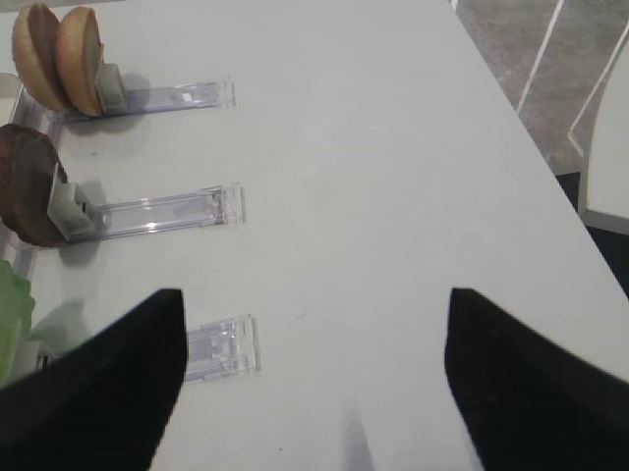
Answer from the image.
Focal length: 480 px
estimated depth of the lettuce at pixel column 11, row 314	11 inches
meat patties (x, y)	column 28, row 196
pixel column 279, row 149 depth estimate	17 inches
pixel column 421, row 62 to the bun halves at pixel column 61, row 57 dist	14 inches
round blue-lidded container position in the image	not in view
